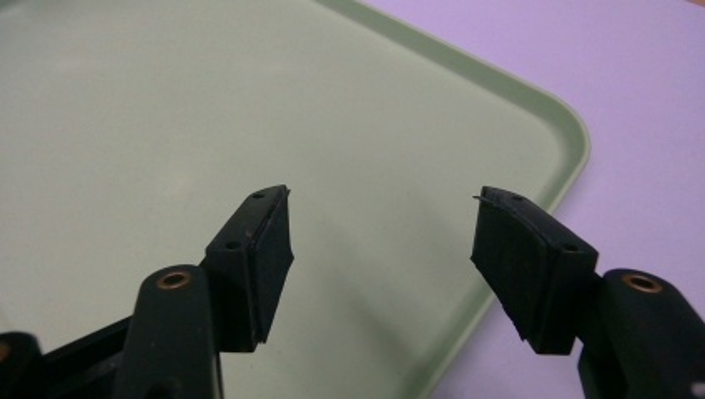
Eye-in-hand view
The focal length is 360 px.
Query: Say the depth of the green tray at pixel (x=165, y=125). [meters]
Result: 0.201 m.
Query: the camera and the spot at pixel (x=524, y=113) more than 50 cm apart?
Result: No.
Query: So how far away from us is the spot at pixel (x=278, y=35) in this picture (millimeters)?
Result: 238 mm.
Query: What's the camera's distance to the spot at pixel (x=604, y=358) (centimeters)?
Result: 6.5 cm.
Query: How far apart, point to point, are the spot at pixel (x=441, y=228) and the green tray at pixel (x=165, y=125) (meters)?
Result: 0.159 m.
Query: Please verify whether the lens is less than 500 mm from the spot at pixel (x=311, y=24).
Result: Yes.
